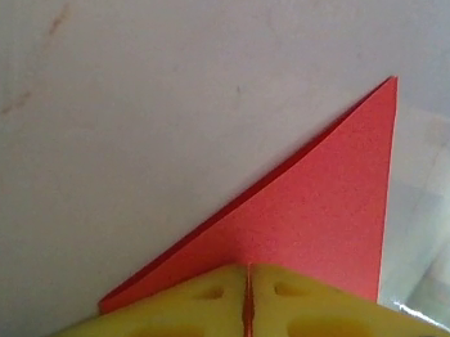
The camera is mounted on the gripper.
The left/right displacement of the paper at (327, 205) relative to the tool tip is 19 mm right.
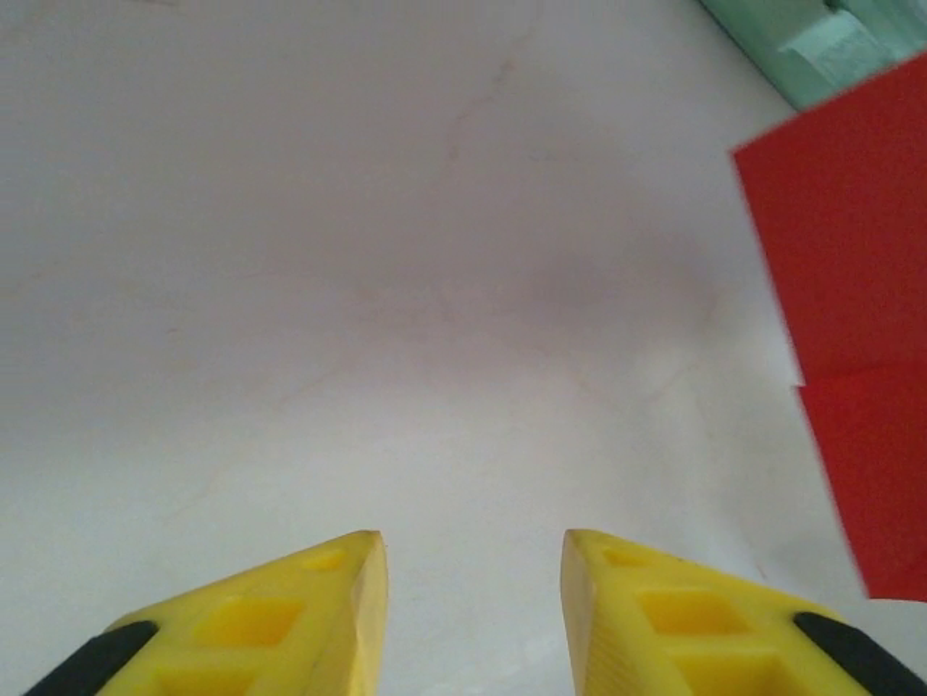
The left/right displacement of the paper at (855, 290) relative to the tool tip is 146 mm right.
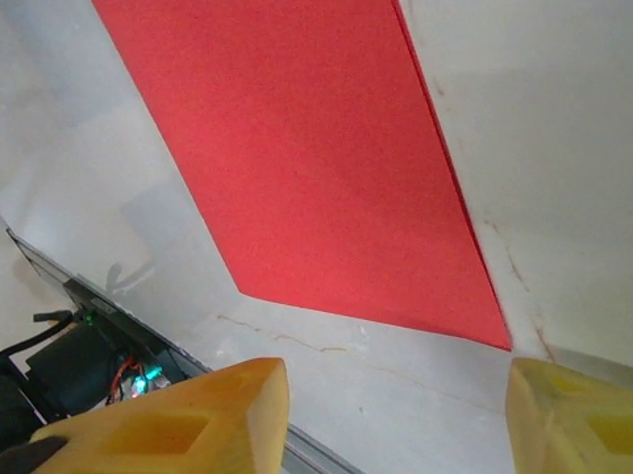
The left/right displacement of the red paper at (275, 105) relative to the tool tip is 26 mm left.
